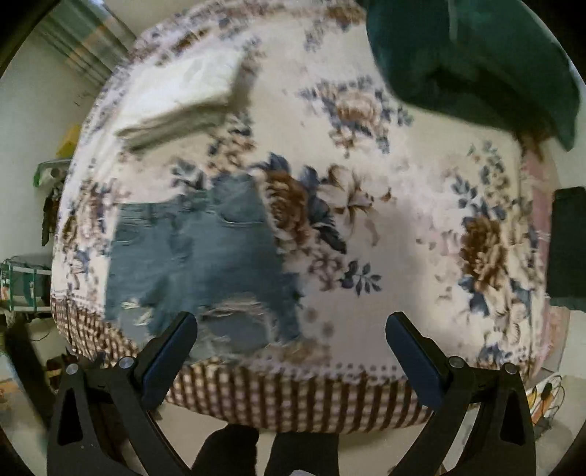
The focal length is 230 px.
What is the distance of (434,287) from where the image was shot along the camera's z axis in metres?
0.280

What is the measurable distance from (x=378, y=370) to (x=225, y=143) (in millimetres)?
457

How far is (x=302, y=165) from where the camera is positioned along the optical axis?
0.338m

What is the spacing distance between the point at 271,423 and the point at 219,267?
27.8cm

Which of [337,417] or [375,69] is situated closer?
[337,417]

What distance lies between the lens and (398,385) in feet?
0.879

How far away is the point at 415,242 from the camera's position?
11.57 inches

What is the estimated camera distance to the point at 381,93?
1.074ft

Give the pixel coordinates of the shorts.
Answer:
(194, 264)

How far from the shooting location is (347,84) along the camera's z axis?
1.123ft

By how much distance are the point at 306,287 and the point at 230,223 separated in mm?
152

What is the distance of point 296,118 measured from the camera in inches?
13.83

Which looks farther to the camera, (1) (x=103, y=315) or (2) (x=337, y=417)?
(1) (x=103, y=315)

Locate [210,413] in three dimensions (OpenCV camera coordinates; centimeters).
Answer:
(-14.6, 30.1, 31.0)

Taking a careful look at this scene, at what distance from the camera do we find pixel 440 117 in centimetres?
30.3

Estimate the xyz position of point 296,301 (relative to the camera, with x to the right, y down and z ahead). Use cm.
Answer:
(0.9, 7.5, 31.4)

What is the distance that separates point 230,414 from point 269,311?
8.30 inches

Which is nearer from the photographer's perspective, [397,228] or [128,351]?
[397,228]

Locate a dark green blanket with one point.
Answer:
(476, 59)
